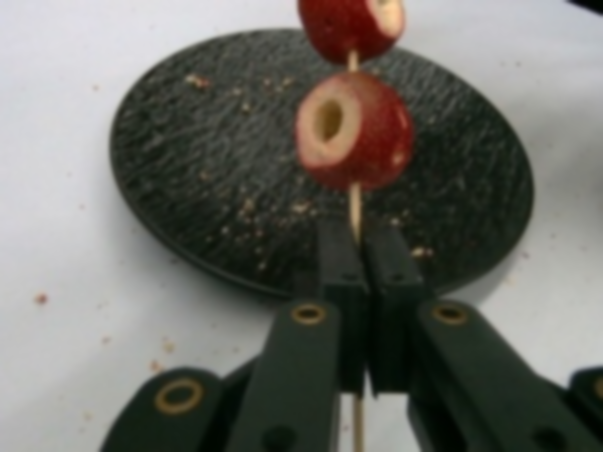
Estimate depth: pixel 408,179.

roughly 20.8 cm

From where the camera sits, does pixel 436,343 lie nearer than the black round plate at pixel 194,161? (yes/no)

yes

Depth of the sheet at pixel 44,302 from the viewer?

roughly 15.7 cm

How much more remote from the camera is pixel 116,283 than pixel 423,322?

roughly 9.8 cm

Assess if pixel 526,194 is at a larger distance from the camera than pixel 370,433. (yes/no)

yes

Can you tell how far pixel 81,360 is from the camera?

roughly 14.5 cm

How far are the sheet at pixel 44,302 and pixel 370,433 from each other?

roughly 12.9 cm

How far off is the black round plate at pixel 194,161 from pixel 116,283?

roughly 6.7 cm

